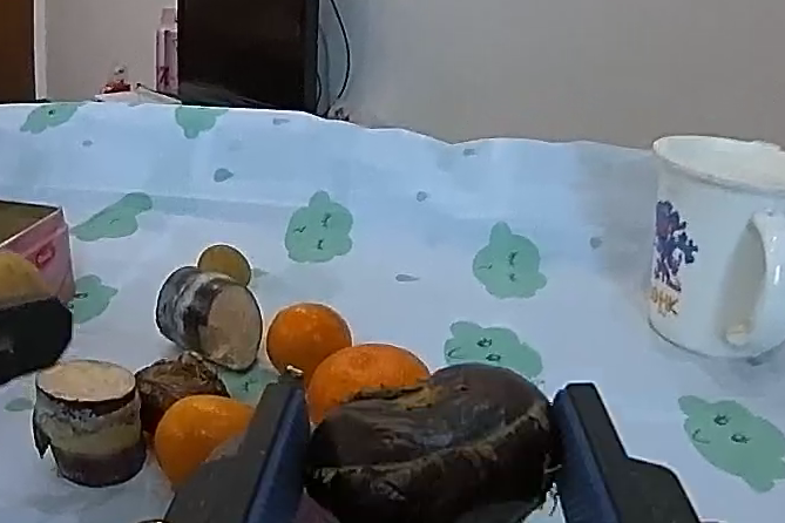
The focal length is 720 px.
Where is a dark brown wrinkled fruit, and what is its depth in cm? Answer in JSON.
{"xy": [432, 459], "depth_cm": 10.0}
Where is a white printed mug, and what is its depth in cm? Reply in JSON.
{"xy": [728, 255], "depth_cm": 32.1}
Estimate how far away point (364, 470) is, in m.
0.100
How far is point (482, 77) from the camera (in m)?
1.634
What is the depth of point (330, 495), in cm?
10.3
